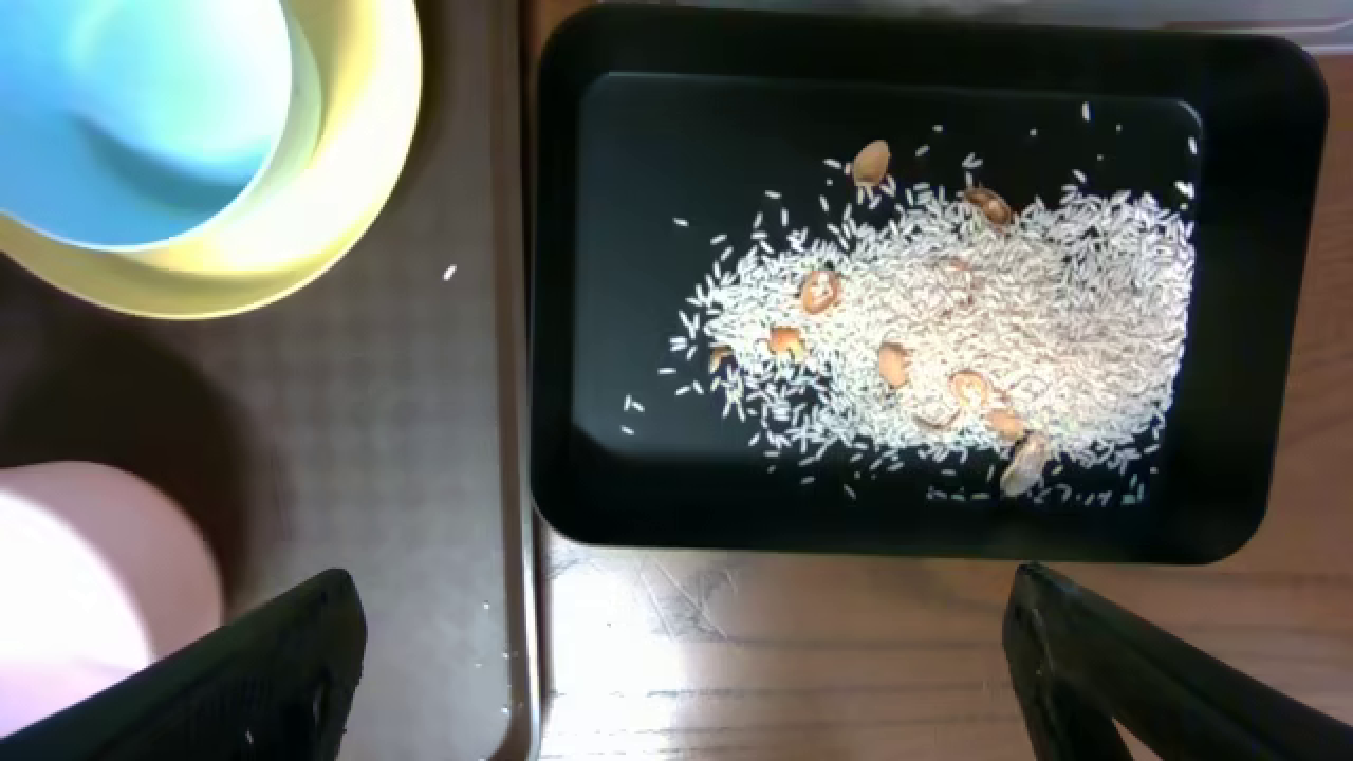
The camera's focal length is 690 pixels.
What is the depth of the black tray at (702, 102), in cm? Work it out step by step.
Actual size ≈ 27.9 cm
Edges: (533, 272), (1296, 299)
Apparent size = √((1296 - 533)² + (299 - 272)²) = 763 px
Depth = focal length × actual size / apparent size = 690 × 27.9 / 763 = 25.2 cm
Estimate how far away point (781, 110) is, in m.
0.269
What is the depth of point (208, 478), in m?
0.284
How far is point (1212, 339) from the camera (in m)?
0.272
